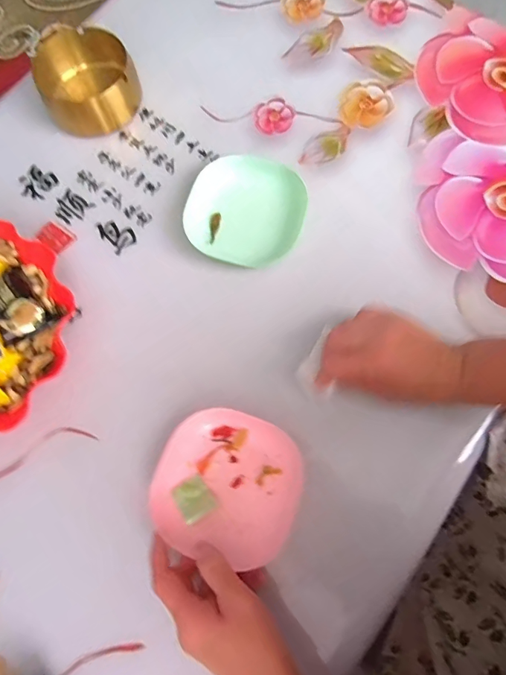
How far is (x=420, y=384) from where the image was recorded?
0.373m

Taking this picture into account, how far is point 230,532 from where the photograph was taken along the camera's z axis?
1.240 feet

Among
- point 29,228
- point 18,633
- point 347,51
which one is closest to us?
point 18,633

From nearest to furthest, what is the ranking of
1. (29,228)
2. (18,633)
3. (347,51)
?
(18,633), (29,228), (347,51)

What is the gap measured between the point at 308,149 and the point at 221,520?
1.362 ft

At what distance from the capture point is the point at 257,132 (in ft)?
1.707

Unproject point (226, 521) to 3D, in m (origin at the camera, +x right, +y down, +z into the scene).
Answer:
(-0.024, 0.164, 0.385)

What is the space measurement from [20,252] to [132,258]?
4.49 inches

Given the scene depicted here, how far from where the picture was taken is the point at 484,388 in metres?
0.353

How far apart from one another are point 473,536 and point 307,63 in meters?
0.617

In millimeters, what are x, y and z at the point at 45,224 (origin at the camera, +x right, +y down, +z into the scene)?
(-239, -129, 494)

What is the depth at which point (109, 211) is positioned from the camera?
497 millimetres

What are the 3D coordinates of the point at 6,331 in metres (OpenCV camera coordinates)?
(-0.243, -0.006, 0.424)

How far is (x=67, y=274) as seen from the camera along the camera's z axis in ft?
1.554

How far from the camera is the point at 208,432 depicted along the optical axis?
16.52 inches

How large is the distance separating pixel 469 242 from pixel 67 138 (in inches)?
19.15

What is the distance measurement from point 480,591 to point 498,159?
1.657 feet

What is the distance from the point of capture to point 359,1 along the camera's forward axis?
22.47 inches

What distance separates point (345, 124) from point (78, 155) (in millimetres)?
324

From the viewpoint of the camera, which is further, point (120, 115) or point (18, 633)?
point (120, 115)

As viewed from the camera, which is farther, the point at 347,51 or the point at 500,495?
the point at 347,51

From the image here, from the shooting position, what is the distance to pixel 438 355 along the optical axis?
0.370 metres

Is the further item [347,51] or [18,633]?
[347,51]
